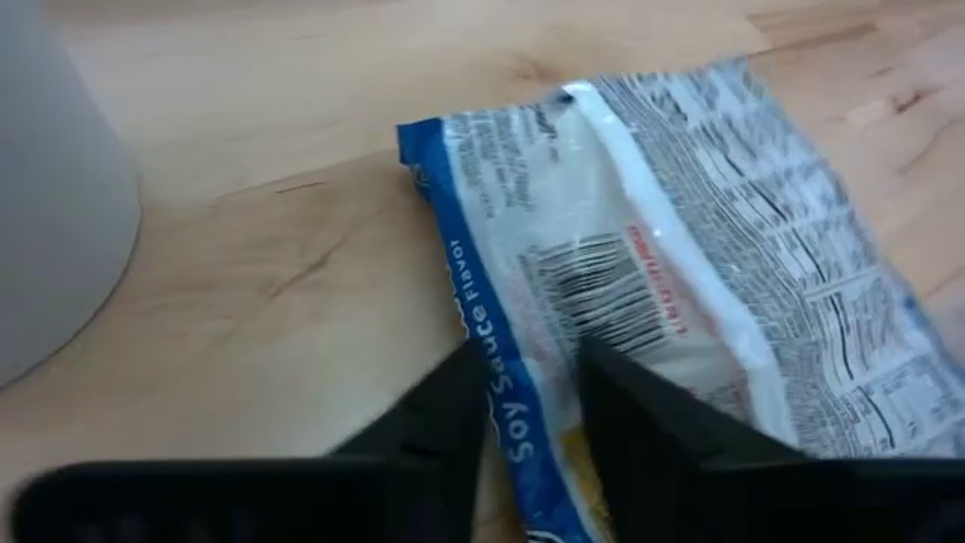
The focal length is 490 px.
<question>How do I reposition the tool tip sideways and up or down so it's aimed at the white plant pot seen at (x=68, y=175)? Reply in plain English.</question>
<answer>Roughly 8.5 cm left and 4.3 cm up.</answer>
